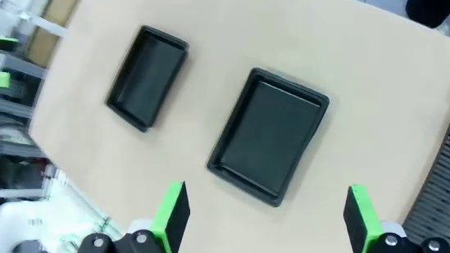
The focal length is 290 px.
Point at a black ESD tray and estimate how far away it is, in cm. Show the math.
Pixel: (277, 114)
Endpoints: (241, 189), (292, 82)
Apparent size = √((292 - 241)² + (189 - 82)²) = 119 px
Real size ≈ 19.0 cm
Distance from the camera = focal length · real size / apparent size = 290 · 19.0 / 119 = 46.3 cm
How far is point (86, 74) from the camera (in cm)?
63.7
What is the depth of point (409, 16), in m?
1.250
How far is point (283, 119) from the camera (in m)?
0.487
